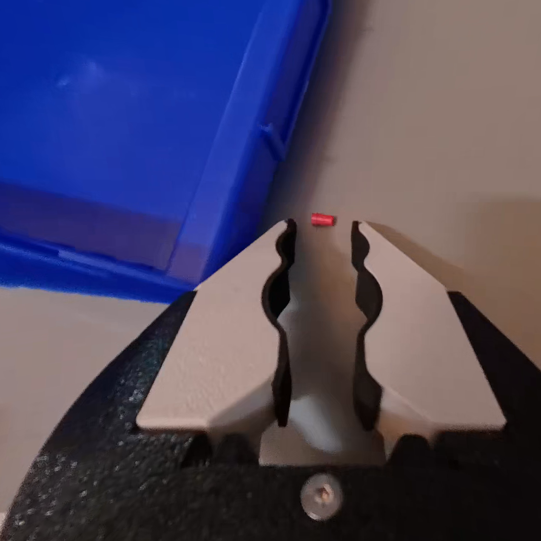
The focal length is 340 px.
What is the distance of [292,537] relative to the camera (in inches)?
1.85

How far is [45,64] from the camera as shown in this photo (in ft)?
0.73

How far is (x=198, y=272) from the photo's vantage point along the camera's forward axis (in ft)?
0.36

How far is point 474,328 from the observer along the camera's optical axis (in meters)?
0.08

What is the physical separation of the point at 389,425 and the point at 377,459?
7.3cm

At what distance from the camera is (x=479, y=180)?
0.14 meters

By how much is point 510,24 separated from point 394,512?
213 millimetres

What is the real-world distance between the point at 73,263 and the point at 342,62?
154 millimetres

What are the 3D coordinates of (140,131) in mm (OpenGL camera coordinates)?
(-66, 74, -194)

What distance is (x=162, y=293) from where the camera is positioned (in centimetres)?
11.4

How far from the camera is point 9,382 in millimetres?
183

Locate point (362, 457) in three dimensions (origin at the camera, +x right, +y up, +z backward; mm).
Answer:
(37, -72, -130)

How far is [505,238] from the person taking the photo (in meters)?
0.13

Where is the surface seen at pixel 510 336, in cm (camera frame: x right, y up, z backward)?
(9.5, -2.6, -12.3)

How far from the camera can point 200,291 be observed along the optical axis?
0.10 meters
